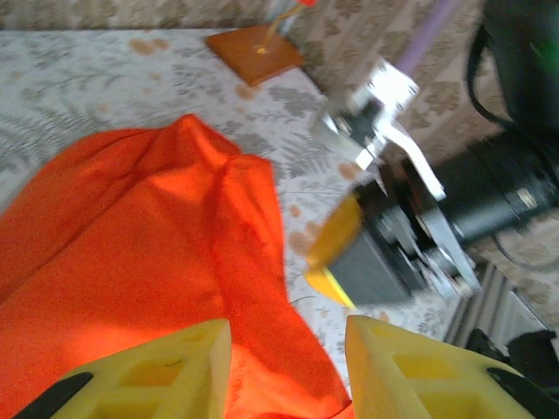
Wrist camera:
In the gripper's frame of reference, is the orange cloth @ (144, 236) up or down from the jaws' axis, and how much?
down by 9.3 centimetres

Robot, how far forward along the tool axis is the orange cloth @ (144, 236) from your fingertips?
21.2 centimetres

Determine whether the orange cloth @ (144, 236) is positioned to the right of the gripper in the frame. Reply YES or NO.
NO

